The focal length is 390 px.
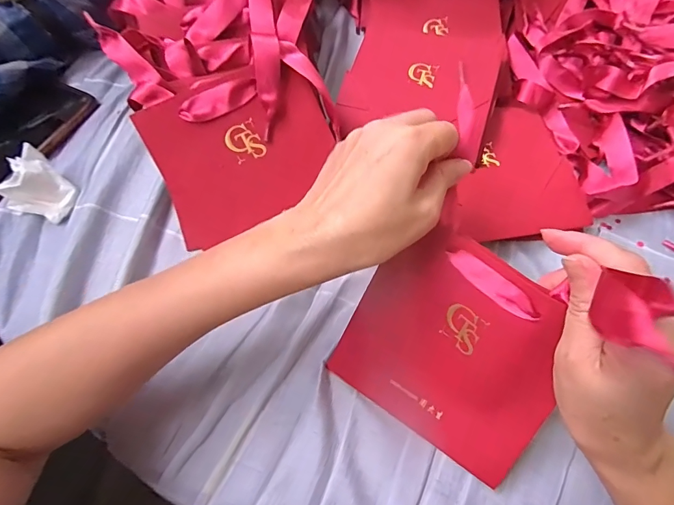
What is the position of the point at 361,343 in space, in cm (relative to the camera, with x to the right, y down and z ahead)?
(1.9, 6.7, 28.8)

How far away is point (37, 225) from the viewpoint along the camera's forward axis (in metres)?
0.37

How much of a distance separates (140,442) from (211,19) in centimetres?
34.9

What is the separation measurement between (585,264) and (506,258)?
15.7cm

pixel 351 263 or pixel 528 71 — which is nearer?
pixel 351 263

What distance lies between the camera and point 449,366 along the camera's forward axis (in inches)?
10.12

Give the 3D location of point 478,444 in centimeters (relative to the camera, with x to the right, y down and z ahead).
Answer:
(9.4, 12.6, 25.0)

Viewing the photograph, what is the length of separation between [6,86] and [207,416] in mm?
389

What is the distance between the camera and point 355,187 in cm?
20.8

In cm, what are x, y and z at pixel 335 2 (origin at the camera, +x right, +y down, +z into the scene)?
(0.0, -31.2, 48.9)

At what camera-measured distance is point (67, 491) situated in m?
0.85

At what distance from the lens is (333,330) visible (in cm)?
31.4

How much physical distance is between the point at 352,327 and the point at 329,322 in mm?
31

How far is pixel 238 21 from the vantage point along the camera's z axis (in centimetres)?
36.0

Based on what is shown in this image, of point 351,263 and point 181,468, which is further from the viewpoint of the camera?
point 181,468

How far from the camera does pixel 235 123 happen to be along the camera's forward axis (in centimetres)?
33.1

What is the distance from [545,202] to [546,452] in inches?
7.81

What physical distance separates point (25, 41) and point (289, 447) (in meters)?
0.47

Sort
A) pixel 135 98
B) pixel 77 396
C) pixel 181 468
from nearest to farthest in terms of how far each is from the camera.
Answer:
pixel 77 396 → pixel 181 468 → pixel 135 98

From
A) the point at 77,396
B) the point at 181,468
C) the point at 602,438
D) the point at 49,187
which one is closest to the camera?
the point at 602,438

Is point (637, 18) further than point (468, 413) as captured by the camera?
Yes

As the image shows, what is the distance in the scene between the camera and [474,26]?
41.7cm

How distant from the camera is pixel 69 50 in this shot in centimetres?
44.9
